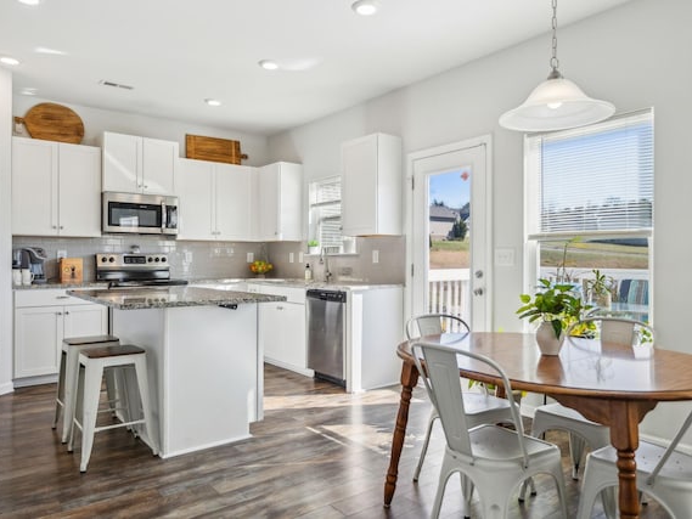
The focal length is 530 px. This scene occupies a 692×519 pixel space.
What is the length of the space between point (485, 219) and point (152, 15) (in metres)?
2.68

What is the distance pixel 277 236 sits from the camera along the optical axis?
19.9ft

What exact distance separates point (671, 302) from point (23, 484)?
353 cm

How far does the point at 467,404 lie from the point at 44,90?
479 centimetres

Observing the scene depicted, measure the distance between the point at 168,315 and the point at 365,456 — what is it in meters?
1.35

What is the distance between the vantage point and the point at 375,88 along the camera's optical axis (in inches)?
188

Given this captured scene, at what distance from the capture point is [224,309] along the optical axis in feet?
10.3

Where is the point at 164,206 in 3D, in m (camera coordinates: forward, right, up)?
(5.66, -1.91, 0.57)

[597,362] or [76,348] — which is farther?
[76,348]

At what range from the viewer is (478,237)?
4036 millimetres

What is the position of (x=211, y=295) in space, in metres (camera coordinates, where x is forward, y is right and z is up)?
(3.09, -0.78, -0.21)

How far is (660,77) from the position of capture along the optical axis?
118 inches

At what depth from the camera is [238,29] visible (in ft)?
11.9

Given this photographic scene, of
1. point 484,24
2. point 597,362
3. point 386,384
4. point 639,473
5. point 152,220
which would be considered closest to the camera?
point 639,473

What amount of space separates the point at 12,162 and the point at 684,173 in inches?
204

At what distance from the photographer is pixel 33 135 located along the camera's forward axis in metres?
5.14

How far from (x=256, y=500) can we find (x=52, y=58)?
3.73m

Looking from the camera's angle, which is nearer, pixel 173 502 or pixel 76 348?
pixel 173 502

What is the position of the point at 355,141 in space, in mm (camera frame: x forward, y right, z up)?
(4835, 90, 1079)

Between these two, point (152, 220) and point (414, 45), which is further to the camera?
point (152, 220)

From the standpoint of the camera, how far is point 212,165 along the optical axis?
19.9ft

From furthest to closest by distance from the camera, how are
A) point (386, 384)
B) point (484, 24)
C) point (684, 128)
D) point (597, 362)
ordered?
point (386, 384), point (484, 24), point (684, 128), point (597, 362)

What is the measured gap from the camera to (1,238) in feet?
14.6
